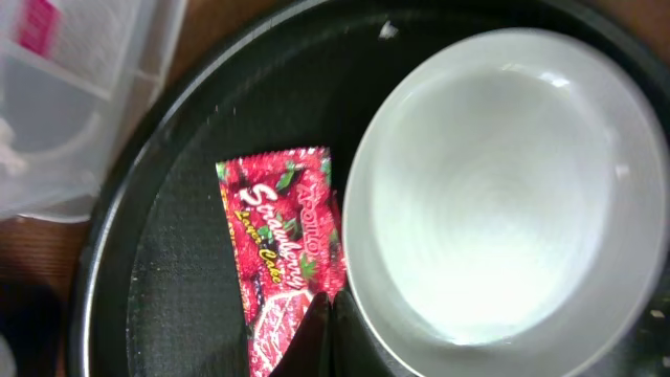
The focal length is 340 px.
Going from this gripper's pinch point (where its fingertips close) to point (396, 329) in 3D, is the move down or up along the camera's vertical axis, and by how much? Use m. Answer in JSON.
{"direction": "down", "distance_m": 0.038}

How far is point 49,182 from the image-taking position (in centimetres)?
15.0

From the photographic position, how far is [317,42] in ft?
0.546

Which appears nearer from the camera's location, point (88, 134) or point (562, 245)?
point (88, 134)

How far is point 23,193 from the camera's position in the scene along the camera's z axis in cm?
14.7

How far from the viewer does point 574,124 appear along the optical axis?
0.630 feet

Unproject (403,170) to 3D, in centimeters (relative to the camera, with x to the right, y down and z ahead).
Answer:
(3.3, -0.9, 16.8)

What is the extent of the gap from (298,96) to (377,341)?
0.432 ft

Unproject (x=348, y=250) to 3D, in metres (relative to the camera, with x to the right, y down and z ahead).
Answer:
(0.006, 0.028, 0.158)

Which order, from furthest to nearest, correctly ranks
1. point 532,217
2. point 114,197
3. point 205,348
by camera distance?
point 532,217 → point 205,348 → point 114,197

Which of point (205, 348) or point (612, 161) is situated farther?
point (612, 161)

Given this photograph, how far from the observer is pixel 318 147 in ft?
0.561

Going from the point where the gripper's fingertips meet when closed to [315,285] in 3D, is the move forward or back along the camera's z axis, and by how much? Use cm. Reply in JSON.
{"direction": "forward", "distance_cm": 6.1}

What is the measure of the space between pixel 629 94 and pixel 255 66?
0.204 m

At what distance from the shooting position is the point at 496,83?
0.576ft

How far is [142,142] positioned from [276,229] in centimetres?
6.8

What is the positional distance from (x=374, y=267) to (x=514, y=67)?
126 mm

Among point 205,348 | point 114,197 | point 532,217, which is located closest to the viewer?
point 114,197

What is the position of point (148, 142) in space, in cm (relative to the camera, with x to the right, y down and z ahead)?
(-8.0, -2.0, 14.4)

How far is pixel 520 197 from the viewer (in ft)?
0.614

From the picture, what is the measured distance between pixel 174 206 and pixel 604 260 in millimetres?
246

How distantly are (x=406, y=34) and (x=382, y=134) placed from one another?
0.059m

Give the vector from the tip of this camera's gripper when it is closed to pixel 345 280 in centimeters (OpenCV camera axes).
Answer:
(0.6, 0.8, 6.3)

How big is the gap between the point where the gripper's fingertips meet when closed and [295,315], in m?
0.066

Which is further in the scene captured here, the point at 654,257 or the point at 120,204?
the point at 654,257

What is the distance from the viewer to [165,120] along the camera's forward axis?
0.481 feet

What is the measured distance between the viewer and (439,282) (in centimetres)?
18.2
